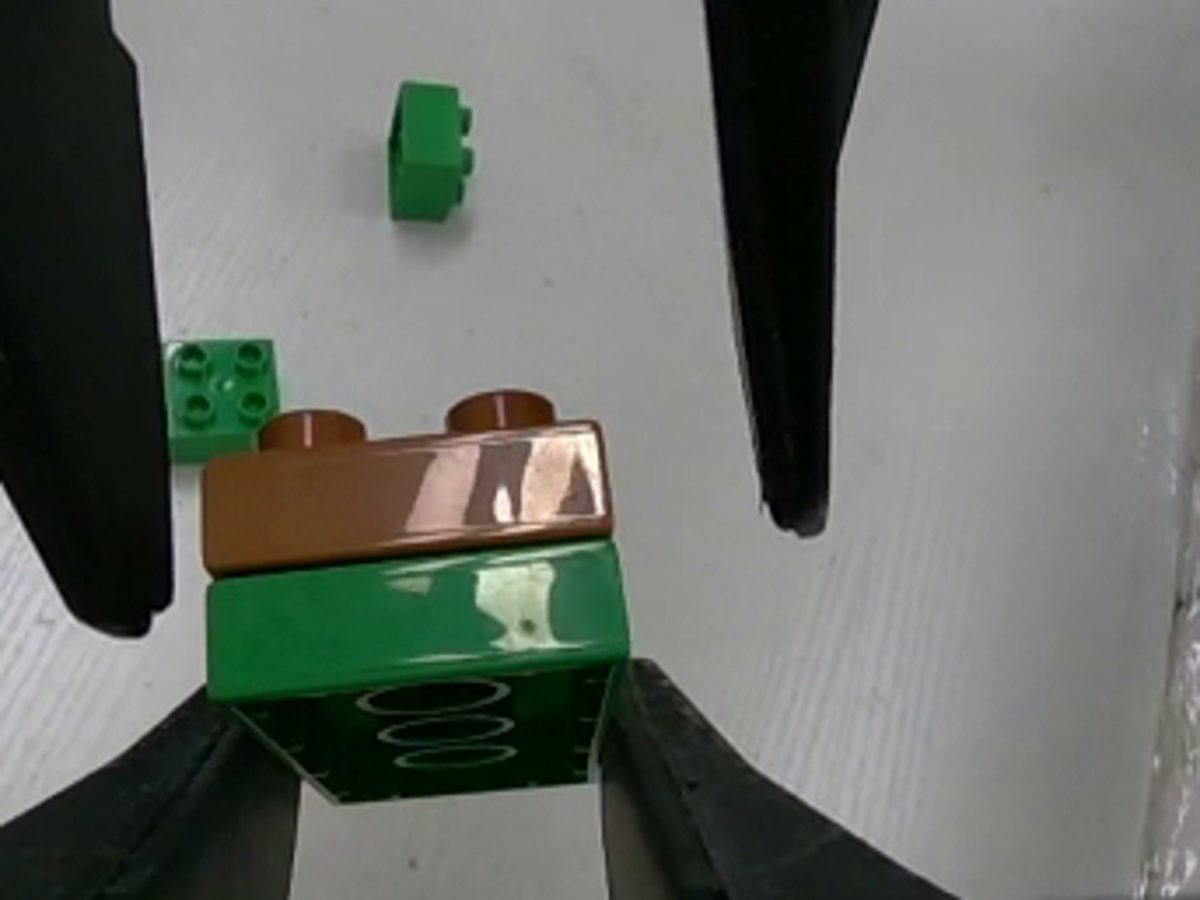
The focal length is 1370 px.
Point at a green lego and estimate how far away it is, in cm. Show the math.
Location: (446, 674)
Endpoints: (216, 696), (623, 657)
Size in the image = √((623 - 216)² + (696 - 657)²) = 409 px
Real size ≈ 3.1 cm
Distance = focal length × real size / size in the image = 1370 × 3.1 / 409 = 10.4 cm
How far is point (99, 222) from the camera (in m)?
0.121
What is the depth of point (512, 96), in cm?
48.7
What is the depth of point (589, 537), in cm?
10.4
